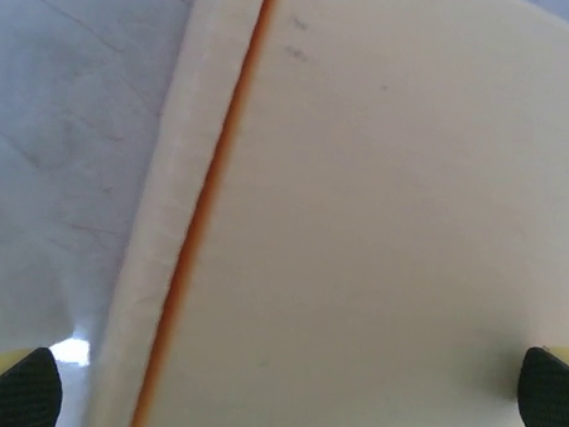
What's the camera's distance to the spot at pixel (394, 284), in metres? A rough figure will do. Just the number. 0.11
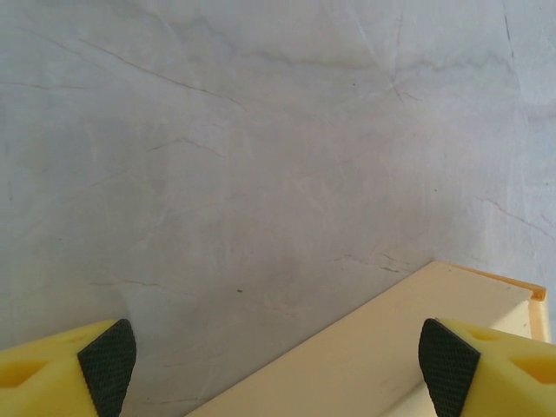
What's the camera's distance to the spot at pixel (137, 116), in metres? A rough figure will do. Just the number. 0.09
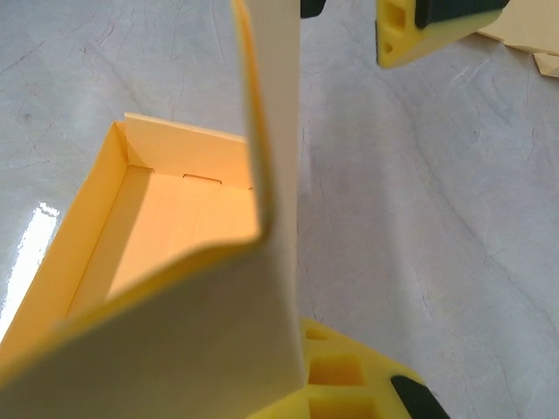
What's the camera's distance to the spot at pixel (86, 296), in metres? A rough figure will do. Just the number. 0.18
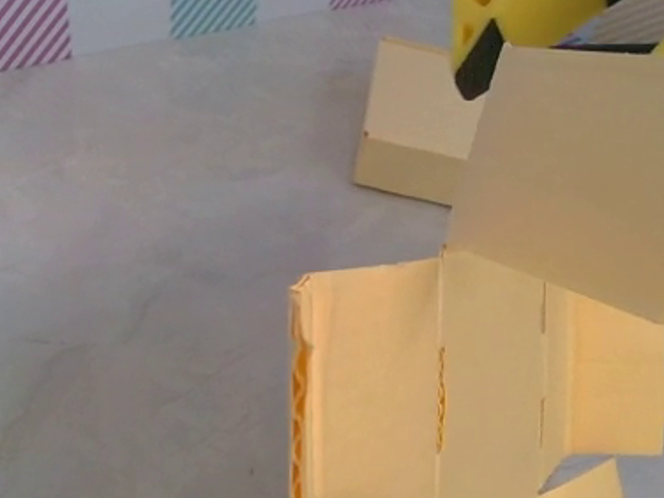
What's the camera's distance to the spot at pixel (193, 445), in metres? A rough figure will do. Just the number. 0.32
